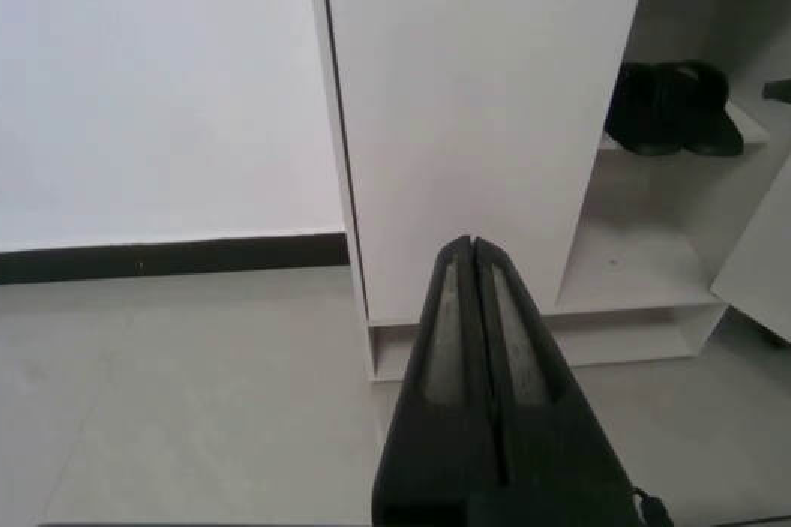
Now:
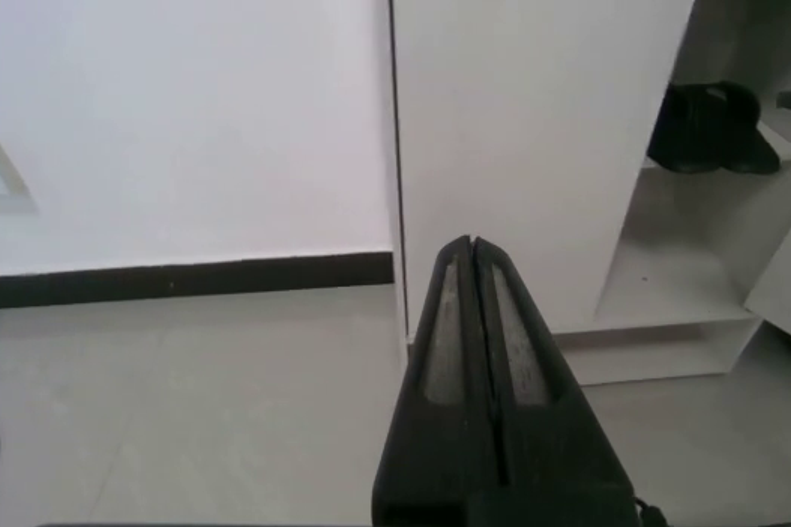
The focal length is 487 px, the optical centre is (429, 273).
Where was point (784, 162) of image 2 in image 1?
[750, 144]
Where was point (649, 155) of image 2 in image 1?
[609, 136]
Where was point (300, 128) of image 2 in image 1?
[262, 105]
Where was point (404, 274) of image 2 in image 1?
[359, 256]
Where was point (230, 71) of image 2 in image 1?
[186, 45]
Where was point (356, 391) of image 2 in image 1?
[322, 372]
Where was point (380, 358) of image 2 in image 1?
[348, 339]
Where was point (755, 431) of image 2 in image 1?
[720, 414]
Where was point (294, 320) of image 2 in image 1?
[263, 301]
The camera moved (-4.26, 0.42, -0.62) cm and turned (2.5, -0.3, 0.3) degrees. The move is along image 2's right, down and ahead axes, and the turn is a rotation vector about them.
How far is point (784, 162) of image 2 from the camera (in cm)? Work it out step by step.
Match in image 1: (750, 144)
Lens distortion: too large to triangulate
Estimated depth ≈ 54.9 cm
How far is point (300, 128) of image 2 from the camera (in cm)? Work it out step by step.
Match in image 1: (262, 105)
Lens distortion: small
With the camera's turn undone = (262, 105) rotated by (-2.5, 0.3, -0.3) degrees = (266, 130)
Shift in x = 266 - 300 = -34 px
Pixels from centre = 266 - 429 = -163 px
Depth = (focal length · move right - pixels from centre · move ahead) / shift = (487 · (-4.26) - (-163) · (-0.62)) / (-34) = (-2074.62 - 101.06) / (-34) = -2175.68 / (-34) = 64.0 cm
